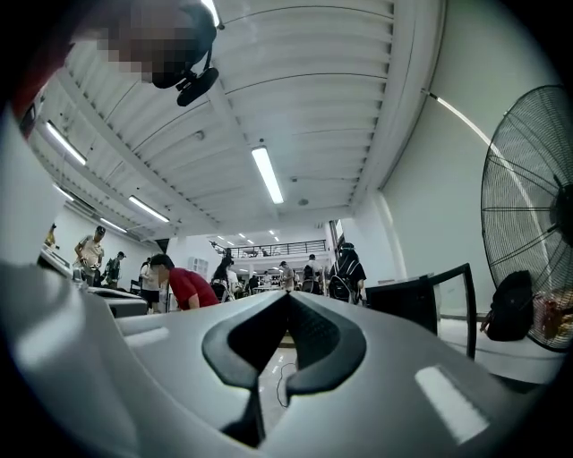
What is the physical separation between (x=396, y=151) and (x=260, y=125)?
6.341 feet

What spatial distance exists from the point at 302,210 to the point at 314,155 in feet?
5.665

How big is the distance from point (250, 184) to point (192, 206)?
1.648m

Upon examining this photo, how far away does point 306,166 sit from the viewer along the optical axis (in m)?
2.188

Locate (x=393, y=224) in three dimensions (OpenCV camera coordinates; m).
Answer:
(1.766, -0.020, 1.938)

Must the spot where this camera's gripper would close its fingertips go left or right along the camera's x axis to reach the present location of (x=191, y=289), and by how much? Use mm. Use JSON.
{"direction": "left", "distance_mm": 833}

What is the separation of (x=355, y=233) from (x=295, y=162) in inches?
95.01

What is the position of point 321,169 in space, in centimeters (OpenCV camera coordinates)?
(58.8, -99.1, 225.1)

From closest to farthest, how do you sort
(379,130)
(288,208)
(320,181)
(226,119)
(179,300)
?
(179,300), (226,119), (379,130), (320,181), (288,208)

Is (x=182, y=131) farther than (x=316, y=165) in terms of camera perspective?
No

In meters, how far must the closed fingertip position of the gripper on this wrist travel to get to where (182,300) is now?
1.312

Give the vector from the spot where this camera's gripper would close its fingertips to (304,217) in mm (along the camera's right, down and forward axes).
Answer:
(432, -250, 3396)

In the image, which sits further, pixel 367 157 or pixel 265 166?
pixel 367 157

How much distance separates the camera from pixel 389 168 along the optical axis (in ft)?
5.956

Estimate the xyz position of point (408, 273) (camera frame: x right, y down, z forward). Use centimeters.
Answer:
(179.8, 72.1, 155.9)

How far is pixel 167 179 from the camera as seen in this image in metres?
2.064

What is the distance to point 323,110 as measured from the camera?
4.350ft

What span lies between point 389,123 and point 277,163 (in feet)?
5.608

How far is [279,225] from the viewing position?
3.557 metres

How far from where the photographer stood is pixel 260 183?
7.819 feet

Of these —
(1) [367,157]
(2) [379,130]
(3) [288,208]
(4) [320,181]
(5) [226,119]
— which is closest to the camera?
(5) [226,119]

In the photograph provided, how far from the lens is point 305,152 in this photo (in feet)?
6.295

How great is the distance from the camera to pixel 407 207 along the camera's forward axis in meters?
1.547

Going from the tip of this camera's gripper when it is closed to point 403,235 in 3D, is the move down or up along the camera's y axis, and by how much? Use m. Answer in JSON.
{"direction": "down", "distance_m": 0.107}

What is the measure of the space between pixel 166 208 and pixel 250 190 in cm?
250.7

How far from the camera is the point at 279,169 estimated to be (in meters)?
2.205

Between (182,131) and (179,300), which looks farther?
(182,131)
